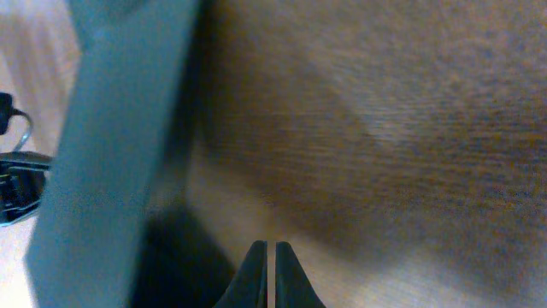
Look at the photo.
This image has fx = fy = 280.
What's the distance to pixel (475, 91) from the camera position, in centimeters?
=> 6.0 centimeters or so.
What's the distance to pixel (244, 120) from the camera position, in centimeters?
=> 11.6 centimeters or so.
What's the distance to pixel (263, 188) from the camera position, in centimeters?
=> 11.8 centimeters or so.
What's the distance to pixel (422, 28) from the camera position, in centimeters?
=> 6.4 centimeters or so.
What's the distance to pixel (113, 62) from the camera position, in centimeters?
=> 17.5 centimeters or so.
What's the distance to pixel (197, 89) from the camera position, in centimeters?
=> 13.3 centimeters or so.
